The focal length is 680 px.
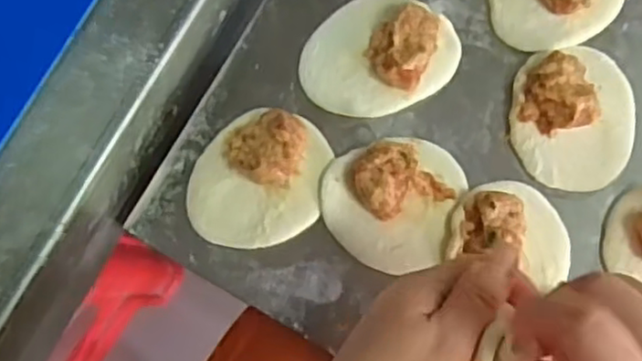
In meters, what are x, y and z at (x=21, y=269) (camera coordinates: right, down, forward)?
(-0.172, 0.051, 0.390)

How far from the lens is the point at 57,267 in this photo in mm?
415

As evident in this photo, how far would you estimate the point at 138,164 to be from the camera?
0.449 metres

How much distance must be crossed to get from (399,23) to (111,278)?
2.300 feet

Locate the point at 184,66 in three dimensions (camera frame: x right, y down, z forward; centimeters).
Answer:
(-8.8, -7.4, 44.1)

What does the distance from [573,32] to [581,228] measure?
0.131 meters

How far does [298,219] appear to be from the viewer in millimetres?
432

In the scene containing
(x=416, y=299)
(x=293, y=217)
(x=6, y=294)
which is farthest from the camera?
(x=293, y=217)

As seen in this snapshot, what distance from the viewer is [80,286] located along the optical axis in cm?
46.2

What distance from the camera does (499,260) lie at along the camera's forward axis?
30.7 centimetres

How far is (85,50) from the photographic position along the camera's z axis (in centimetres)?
41.0

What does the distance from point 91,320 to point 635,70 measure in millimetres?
801

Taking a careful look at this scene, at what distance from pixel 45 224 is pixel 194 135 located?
0.109 metres

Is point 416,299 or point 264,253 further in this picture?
point 264,253

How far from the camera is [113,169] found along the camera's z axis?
0.422 meters

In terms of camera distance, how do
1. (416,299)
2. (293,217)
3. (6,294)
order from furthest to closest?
(293,217) → (6,294) → (416,299)

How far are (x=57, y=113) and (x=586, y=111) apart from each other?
1.065 feet

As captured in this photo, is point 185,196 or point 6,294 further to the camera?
point 185,196

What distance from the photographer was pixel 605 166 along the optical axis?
1.468 ft

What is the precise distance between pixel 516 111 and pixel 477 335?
20.1 cm

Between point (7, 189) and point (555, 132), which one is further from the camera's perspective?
point (555, 132)

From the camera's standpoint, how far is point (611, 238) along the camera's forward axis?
1.445 ft

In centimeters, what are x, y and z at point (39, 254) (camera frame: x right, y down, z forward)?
(-16.3, 4.3, 39.2)
